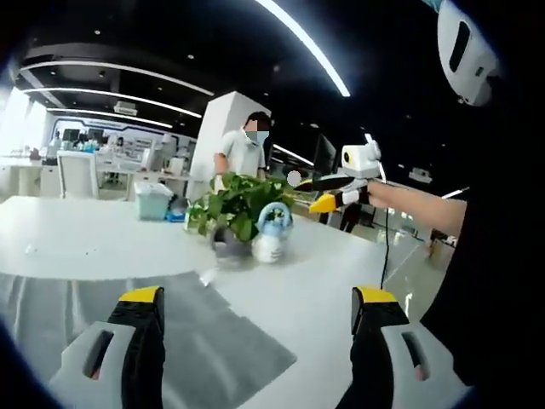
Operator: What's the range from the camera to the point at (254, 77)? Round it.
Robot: 256 centimeters
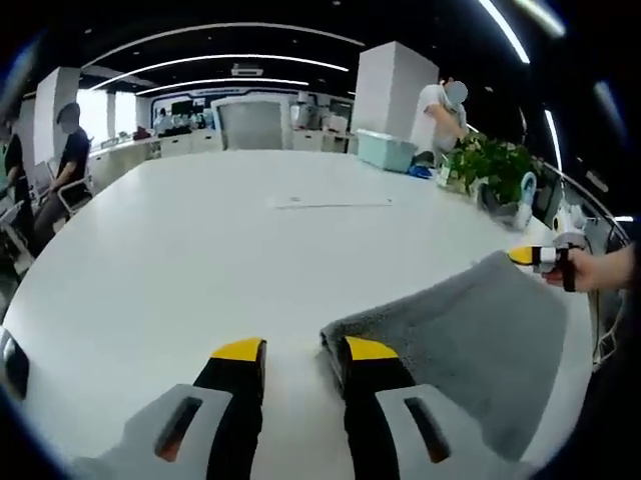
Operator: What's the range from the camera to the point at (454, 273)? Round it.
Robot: 22 centimeters
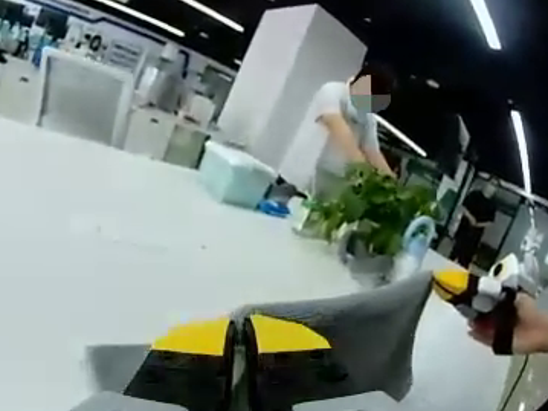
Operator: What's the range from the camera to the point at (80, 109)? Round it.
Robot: 103 centimeters
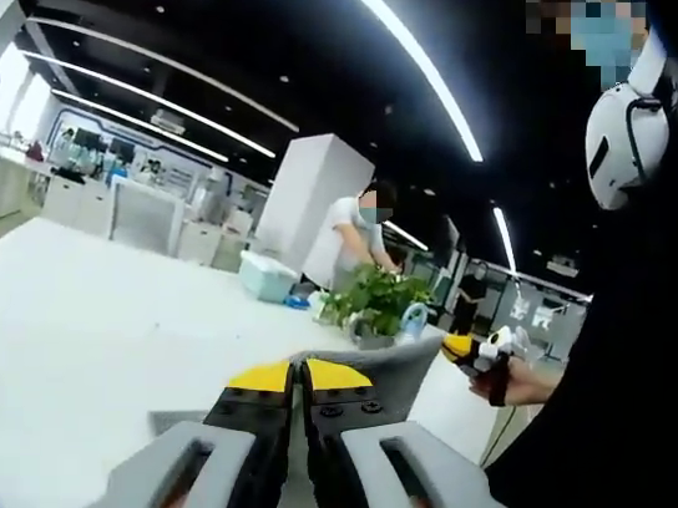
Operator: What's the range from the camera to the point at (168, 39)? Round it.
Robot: 191 centimeters
